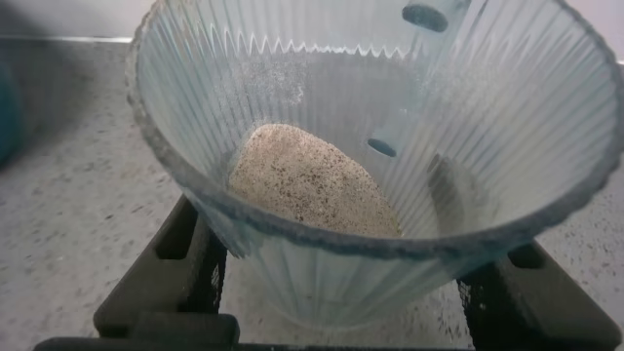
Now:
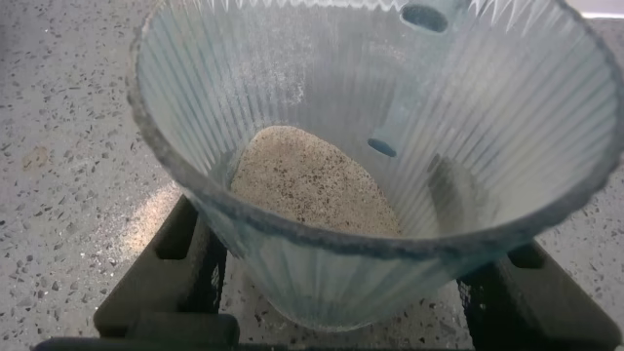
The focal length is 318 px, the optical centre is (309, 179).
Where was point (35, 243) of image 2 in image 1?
[134, 231]
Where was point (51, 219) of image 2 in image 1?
[143, 215]
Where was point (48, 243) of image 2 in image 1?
[142, 232]
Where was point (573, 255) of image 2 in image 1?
hidden
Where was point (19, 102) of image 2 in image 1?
[113, 128]
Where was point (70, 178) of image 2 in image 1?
[154, 186]
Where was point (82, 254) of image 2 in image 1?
hidden
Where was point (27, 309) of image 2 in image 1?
hidden
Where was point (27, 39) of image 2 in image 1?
[115, 80]
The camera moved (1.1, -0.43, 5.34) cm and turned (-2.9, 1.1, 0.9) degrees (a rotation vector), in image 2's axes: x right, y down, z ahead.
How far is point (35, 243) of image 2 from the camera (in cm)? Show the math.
Match in image 1: (134, 231)
Lens distortion: small
Corrected for the turn = (134, 231) rotated by (2.9, -1.1, -0.9) degrees = (128, 218)
Shift in x = 128 - 35 = 93 px
Pixels from centre = 128 - 309 = -181 px
Depth = (focal length × move right - pixels from centre × move ahead) / shift = (318 × 1.1 - (-181) × 5.34) / 93 = (349.8 - (-966.54)) / 93 = 1316.34 / 93 = 14.2 cm
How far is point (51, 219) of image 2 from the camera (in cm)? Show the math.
Match in image 1: (143, 215)
Lens distortion: small
Corrected for the turn = (143, 215) rotated by (2.9, -1.1, -0.9) degrees = (136, 202)
Shift in x = 136 - 51 = 85 px
Pixels from centre = 136 - 309 = -173 px
Depth = (focal length × move right - pixels from centre × move ahead) / shift = (318 × 1.1 - (-173) × 5.34) / 85 = (349.8 - (-923.82)) / 85 = 1273.62 / 85 = 15.0 cm
